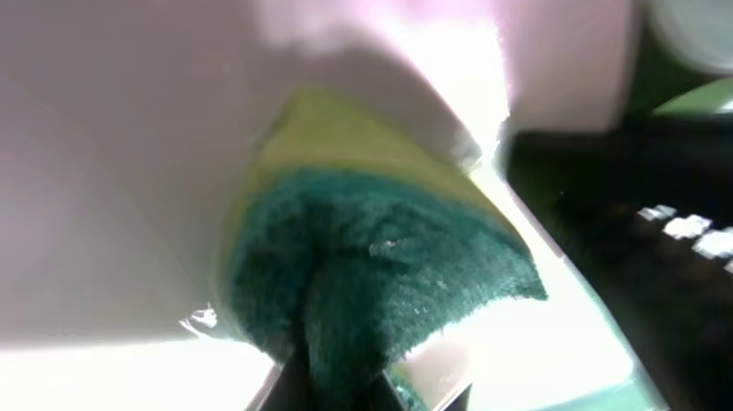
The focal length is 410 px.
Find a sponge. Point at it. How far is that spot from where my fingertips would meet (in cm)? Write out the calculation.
Where the fingertips would meet: at (326, 370), depth ~ 9.5 cm
Sponge: at (371, 249), depth ~ 8.3 cm
Forward = object depth - fingertip depth = 8.3 - 9.5 = -1.2 cm
Right of the fingertips ~ 0.9 cm
Down from the fingertips ~ -2.9 cm
Straight-line distance = sqrt(forward**2 + right**2 + down**2) = sqrt((-1.2)**2 + 0.9**2 + (-2.9)**2) = 3.3 cm
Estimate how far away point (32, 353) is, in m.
0.075
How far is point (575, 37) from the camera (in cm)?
8.8
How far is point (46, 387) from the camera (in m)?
0.081
